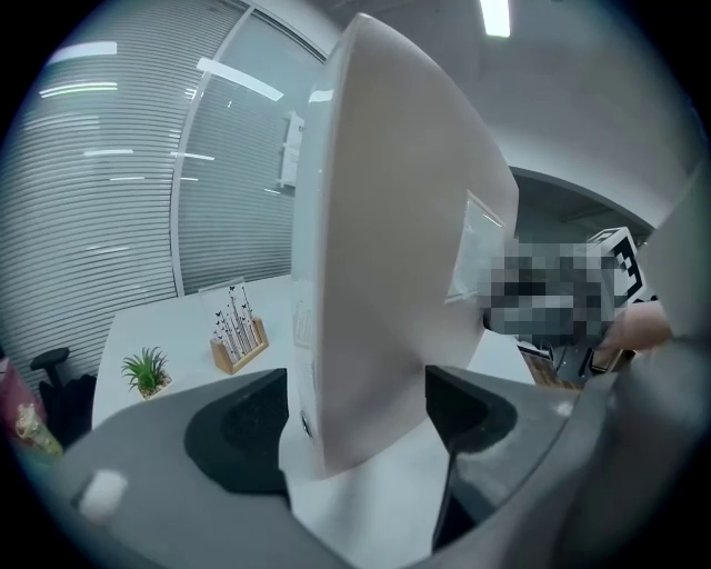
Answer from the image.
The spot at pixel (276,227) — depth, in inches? 34.5
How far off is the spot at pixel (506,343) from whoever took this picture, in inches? 15.0
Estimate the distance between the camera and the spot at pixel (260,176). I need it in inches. 27.6
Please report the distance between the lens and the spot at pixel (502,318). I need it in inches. 4.5
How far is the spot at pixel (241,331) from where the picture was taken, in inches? 10.0
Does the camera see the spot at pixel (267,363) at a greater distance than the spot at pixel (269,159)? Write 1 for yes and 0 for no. 0
